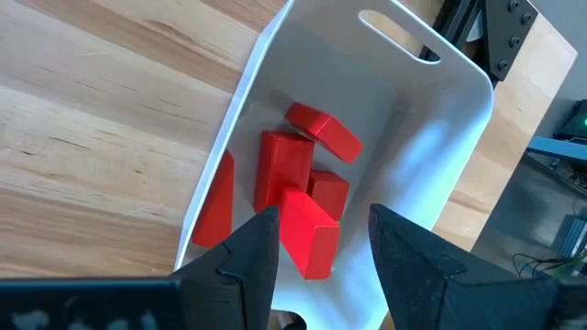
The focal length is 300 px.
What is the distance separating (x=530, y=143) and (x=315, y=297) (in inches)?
50.47

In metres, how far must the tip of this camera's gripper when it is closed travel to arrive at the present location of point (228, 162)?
0.097

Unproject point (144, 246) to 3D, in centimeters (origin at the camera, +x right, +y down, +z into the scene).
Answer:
(-11.2, 5.8, 21.2)

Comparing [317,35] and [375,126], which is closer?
[317,35]

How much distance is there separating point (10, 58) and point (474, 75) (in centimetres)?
25.9

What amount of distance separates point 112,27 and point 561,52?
417 millimetres

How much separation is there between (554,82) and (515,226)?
5.325ft

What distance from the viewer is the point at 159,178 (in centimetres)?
20.3

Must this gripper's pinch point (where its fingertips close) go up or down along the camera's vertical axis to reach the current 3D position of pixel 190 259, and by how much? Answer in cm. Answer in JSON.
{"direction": "down", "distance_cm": 5.4}

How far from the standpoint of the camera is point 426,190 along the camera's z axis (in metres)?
0.207

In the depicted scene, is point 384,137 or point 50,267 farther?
point 384,137

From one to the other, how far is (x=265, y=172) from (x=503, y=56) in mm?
227

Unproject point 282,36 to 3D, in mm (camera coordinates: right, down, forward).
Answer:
(-12, -89, 203)

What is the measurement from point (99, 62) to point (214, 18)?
0.238ft

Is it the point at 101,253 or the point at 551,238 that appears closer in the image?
the point at 101,253

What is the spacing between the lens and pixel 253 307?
2.69 inches

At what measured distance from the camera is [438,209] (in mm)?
195

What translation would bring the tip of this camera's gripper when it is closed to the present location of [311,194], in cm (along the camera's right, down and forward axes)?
(-0.2, 0.3, 10.7)

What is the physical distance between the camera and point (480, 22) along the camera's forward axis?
24.0 cm

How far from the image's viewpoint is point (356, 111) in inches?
9.46

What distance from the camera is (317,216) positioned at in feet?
0.520

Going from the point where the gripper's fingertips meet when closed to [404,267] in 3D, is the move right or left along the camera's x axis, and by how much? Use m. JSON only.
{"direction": "right", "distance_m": 0.017}

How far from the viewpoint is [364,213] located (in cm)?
24.8

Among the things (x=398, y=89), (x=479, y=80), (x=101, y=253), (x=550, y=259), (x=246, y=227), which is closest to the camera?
(x=246, y=227)

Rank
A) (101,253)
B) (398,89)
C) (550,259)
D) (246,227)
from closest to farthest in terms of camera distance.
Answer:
(246,227), (101,253), (398,89), (550,259)

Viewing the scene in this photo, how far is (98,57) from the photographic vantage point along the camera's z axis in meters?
0.171

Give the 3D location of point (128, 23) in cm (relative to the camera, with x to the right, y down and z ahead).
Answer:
(-10.0, -8.3, 17.2)
